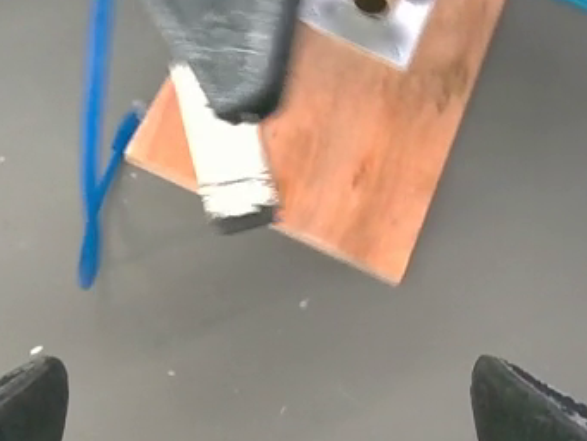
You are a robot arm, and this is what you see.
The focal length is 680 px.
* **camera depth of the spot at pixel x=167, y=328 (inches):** 18.0
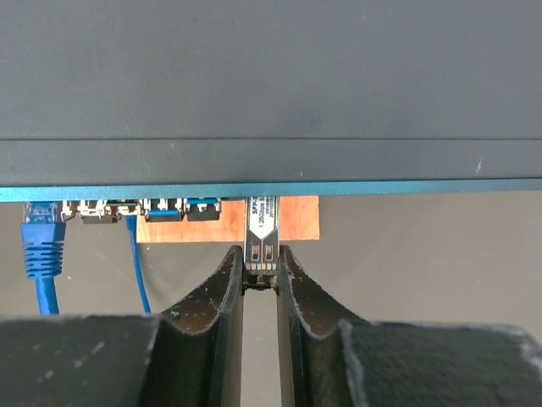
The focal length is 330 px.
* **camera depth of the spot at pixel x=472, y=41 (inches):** 5.2
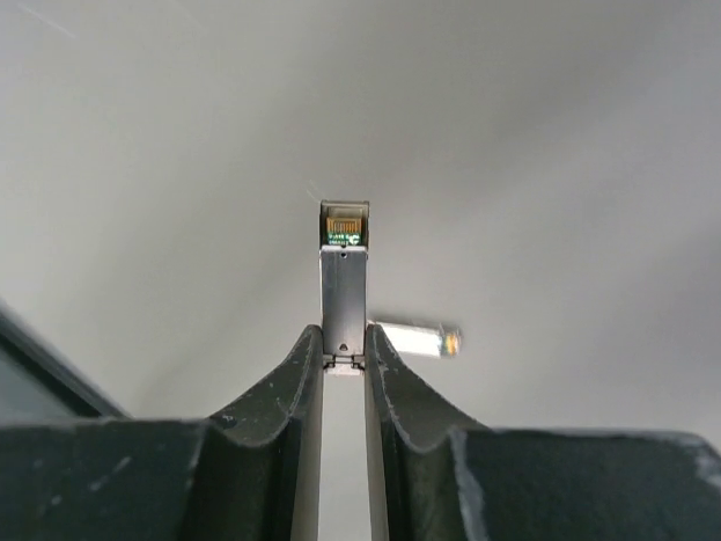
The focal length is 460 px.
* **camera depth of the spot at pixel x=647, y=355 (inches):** 10.1
